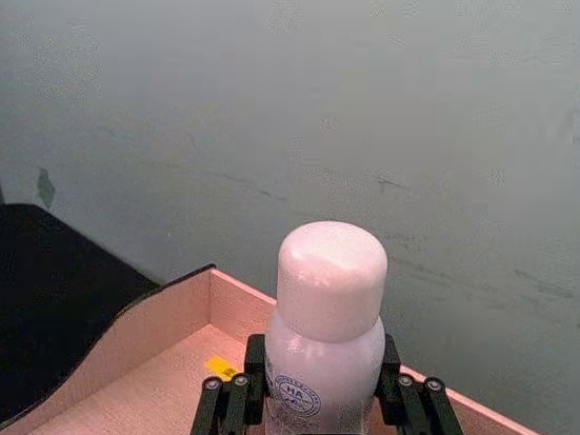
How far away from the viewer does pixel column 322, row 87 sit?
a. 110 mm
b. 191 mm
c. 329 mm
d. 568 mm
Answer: c. 329 mm
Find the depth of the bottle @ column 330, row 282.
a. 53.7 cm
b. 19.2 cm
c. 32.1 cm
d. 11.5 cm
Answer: d. 11.5 cm
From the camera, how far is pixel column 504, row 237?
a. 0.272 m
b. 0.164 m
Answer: a. 0.272 m
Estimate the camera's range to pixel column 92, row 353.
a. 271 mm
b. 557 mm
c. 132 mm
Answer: a. 271 mm
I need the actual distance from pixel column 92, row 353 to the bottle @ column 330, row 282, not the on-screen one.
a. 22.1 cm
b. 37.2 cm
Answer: a. 22.1 cm
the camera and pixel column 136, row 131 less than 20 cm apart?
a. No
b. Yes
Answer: a. No
